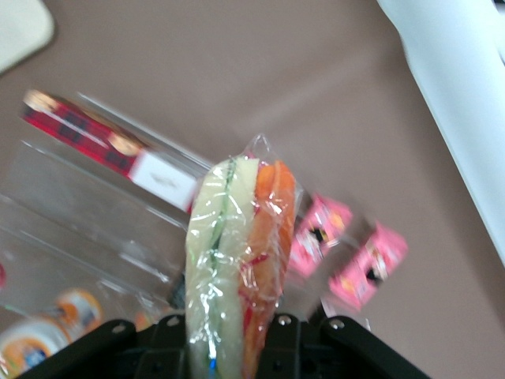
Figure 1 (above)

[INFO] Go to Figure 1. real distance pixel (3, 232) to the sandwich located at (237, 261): 52.0 centimeters
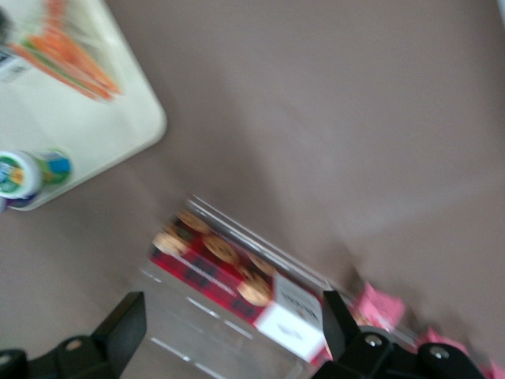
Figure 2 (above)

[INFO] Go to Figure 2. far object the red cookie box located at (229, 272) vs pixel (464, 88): pixel (464, 88)
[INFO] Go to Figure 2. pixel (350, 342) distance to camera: 9.9 centimeters
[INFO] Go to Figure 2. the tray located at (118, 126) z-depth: 41.2 centimeters
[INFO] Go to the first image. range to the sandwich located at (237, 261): 11.9 centimeters
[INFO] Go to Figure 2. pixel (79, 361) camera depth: 8.7 centimeters
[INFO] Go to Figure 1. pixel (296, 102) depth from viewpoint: 47.7 centimeters
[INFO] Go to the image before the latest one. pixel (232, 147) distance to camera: 47.7 centimeters
